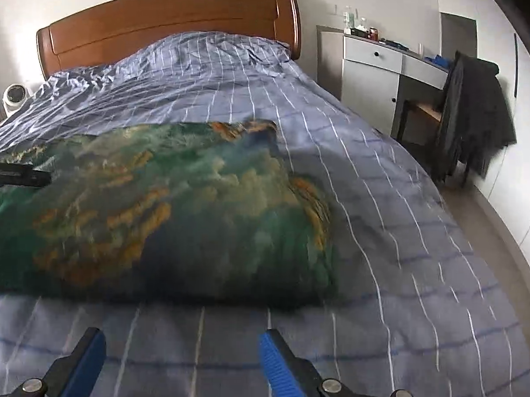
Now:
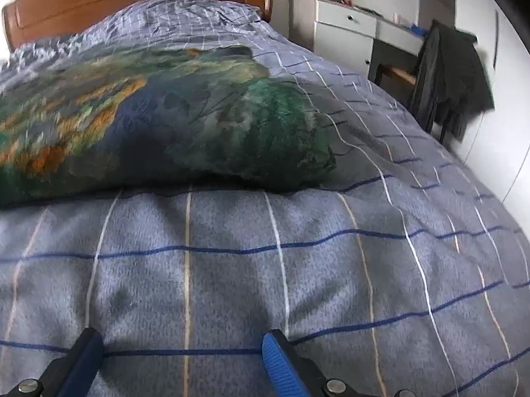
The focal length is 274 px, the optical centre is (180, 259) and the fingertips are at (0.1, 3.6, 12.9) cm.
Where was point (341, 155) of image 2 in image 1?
[348, 260]
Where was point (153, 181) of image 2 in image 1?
[171, 298]
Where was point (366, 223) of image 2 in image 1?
[349, 347]
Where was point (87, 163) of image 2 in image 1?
[116, 284]
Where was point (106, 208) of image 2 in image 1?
[132, 317]
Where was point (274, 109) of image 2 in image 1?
[280, 249]
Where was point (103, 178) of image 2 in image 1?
[130, 296]
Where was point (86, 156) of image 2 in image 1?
[116, 279]
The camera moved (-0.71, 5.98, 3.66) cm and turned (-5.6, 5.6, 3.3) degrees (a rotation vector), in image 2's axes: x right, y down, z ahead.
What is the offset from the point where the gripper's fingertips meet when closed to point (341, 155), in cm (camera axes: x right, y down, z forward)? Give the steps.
Same point in image 1: (348, 260)
Lens distortion: too large to triangulate
Depth by eye ≈ 17.5 cm
Right of the camera ≈ 12.6 cm
Down from the camera ≈ -8.2 cm
Offset = (right, down, depth) − fingertips = (12.6, -8.2, 17.5) − (0.1, 3.6, 12.9) = (12.5, -11.8, 4.6) cm
Would closing now pinch that exact spot? no
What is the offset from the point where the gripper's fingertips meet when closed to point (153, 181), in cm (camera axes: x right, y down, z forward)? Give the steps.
Same point in image 1: (171, 298)
Lens distortion: small
With the camera's turn undone = (171, 298) rotated by (5.6, -5.6, -3.3) degrees = (146, 272)
Parallax in y = 272 − 181 = 91 px
Pixels from centre = 272 − 259 = 13 px
Depth = (focal length × move down − pixels from centre × move ahead) ÷ parallax = (274 × 5.98 − 13 × 3.66) ÷ 91 = (1638.52 − 47.58) ÷ 91 = 1590.94 ÷ 91 = 17.5 cm
Right of the camera ≈ -1.8 cm
Down from the camera ≈ -5.2 cm
Offset = (right, down, depth) − fingertips = (-1.8, -5.2, 17.5) − (0.1, 3.6, 12.9) = (-1.9, -8.8, 4.6) cm
Would closing now pinch that exact spot? no
